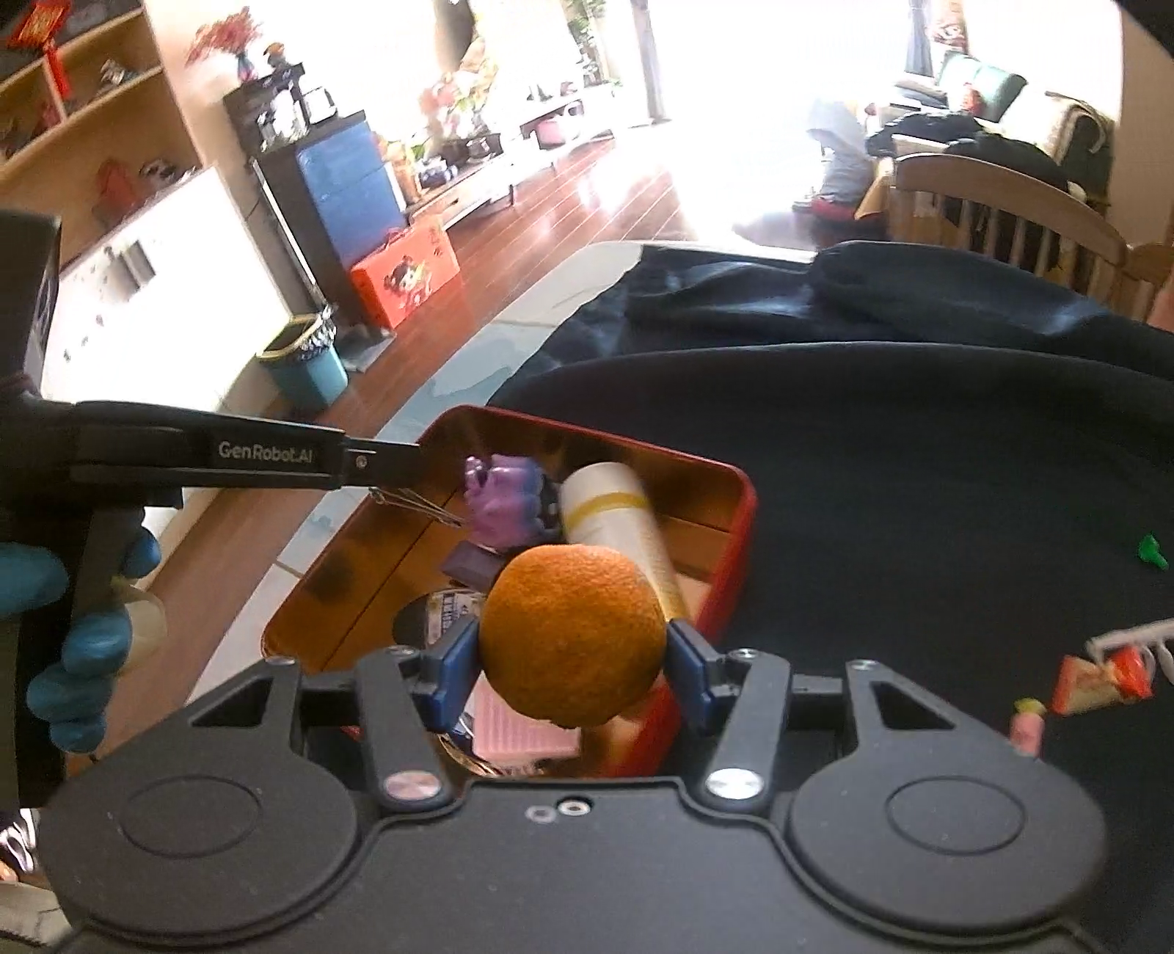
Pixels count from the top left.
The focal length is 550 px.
[request] camera to the dark cloth at pixel (947, 432) distance pls
[reply] Approximately 0.285 meters.
[request] To pick up the orange at pixel (572, 624), how wide is it across?
[reply] Approximately 0.044 meters.
[request] Where along the depth axis is the orange at pixel (572, 624), counting from the camera?
[reply] Approximately 0.119 meters.
